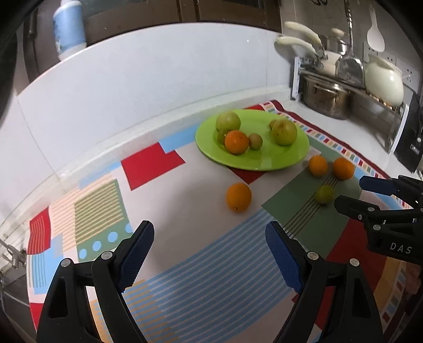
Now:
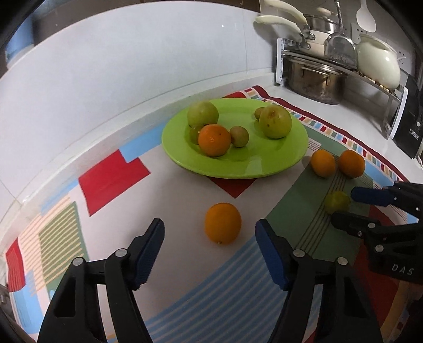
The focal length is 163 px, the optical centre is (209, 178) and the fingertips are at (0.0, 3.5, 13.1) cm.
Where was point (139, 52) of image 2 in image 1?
[180, 65]
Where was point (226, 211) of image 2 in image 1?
[242, 189]
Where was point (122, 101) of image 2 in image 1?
[164, 104]
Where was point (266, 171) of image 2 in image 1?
[274, 167]
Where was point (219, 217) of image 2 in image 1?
[237, 192]
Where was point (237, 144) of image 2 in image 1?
[253, 146]
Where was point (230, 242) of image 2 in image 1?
[243, 210]
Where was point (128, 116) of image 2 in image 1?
[168, 116]
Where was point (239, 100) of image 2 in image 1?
[258, 112]
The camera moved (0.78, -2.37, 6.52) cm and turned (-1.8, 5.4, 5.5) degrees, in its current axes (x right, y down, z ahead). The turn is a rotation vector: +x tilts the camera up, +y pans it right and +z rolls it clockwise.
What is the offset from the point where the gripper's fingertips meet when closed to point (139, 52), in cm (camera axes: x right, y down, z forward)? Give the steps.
Same point in image 1: (180, 65)
Lens distortion: too large to triangulate
Depth by eye ~ 17.9 cm
Right of the camera ~ -11.0 cm
Down from the camera ~ -19.9 cm
From the fingertips = (right, down, depth) - fingertips = (-11.0, -19.9, 17.9) - (0.0, 3.5, 13.1) = (-11.0, -23.4, 4.8) cm
Would closing now pinch that exact spot? no
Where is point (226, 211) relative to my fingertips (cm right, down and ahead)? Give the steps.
Same point in image 1: (242, 189)
Lens distortion: small
Without the rotation = (242, 189) rotated by (1.8, -5.4, -5.5) degrees = (227, 181)
Shift in y = 181 - 211 = -30 px
Pixels from centre = 181 - 178 = 3 px
Depth = (focal length * move down - pixels from centre * move ahead) / shift = (163 * (-2.37) - 3 * 6.52) / (-30) = (-386.31 - 19.56) / (-30) = -405.87 / (-30) = 13.5 cm
Right of the camera = (x - centre x) * depth / focal length = (226 - 209) * 13.5 / 163 = 1.4 cm
Down from the camera = (y - centre y) * depth / focal length = (211 - 178) * 13.5 / 163 = 2.7 cm
From the fingertips = (right, down, depth) - fingertips = (1.4, 2.7, 13.5) - (0.0, 3.5, 13.1) = (1.4, -0.8, 0.4) cm
Would closing now pinch that exact spot? maybe
